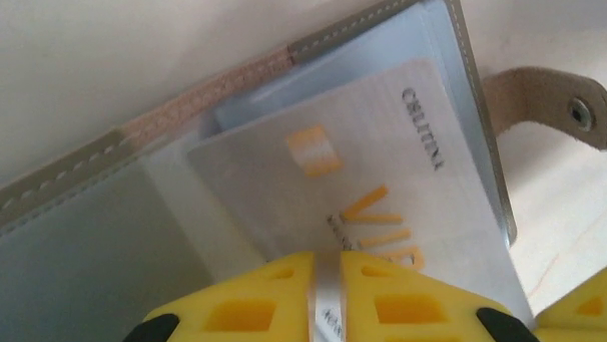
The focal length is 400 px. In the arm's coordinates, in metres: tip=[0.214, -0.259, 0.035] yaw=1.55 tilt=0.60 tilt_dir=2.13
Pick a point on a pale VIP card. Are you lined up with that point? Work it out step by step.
Pale VIP card: at (364, 166)
Spot straight below the gripper: (326, 269)
Offset right in the image ≈ 0.002 m
Offset up in the image ≈ 0.027 m
Image right, in the arm's axes = (cos(yaw), sin(yaw)) = (cos(1.55), sin(1.55)) = (0.021, 1.000)
Image up, in the arm's axes = (-sin(yaw), cos(yaw)) = (-1.000, 0.021)
Move = offset right * image right + offset up * image up = 0.002 * (0.021, 1.000) + 0.027 * (-1.000, 0.021) = (-0.027, 0.003) m
Goal = tip + move = (0.214, -0.259) + (-0.027, 0.003) = (0.187, -0.256) m
Distance to move = sqrt((-0.027)^2 + 0.003^2) = 0.027 m
Lined up (within 0.02 m)? 0.027 >= 0.02, so no
